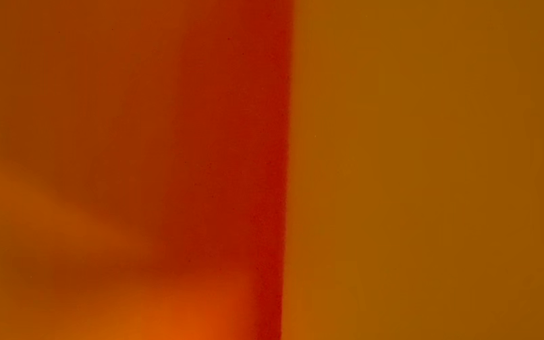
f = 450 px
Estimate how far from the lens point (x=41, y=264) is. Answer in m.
0.119 m
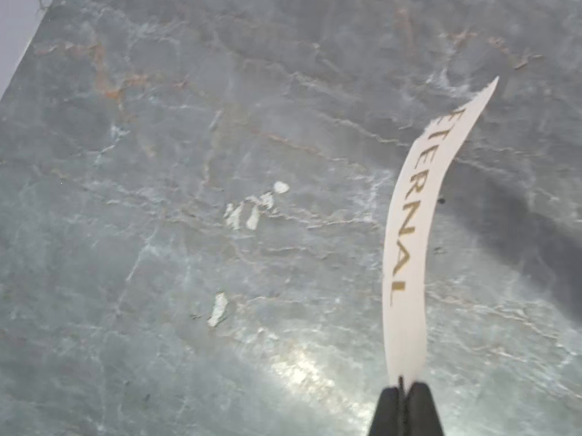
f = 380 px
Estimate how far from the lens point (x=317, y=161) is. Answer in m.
0.199 m
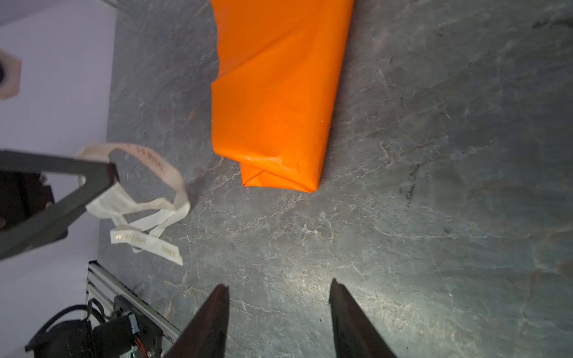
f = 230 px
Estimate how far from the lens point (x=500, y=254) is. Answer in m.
0.166 m
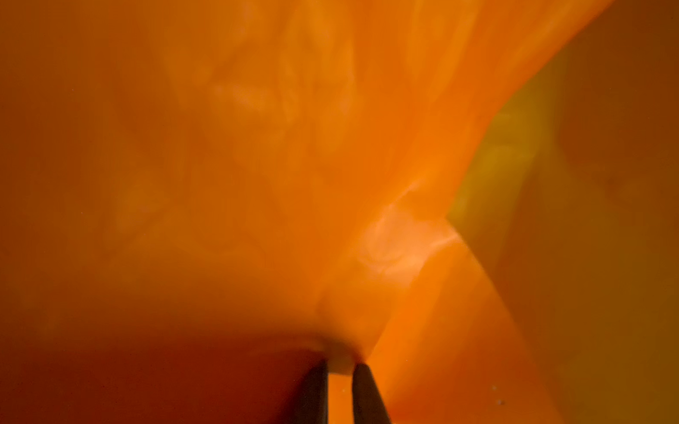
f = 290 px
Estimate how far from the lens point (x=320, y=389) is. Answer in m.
0.080 m
